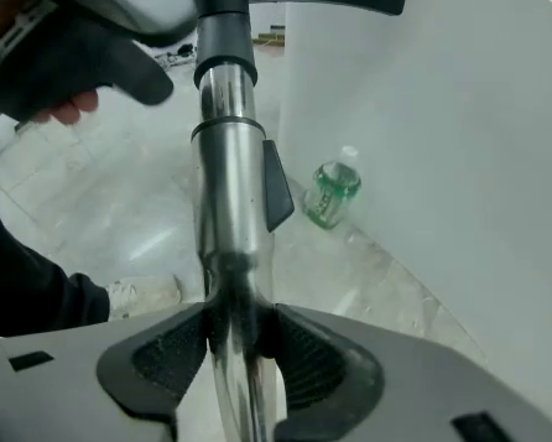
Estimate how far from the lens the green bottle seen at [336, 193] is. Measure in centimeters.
About 39.4 cm from the camera.

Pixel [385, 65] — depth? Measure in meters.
Roughly 0.258 m from the viewpoint.

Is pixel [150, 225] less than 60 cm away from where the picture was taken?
Yes

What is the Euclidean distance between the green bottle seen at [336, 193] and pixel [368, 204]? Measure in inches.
4.8 in or so.

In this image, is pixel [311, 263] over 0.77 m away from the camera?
No

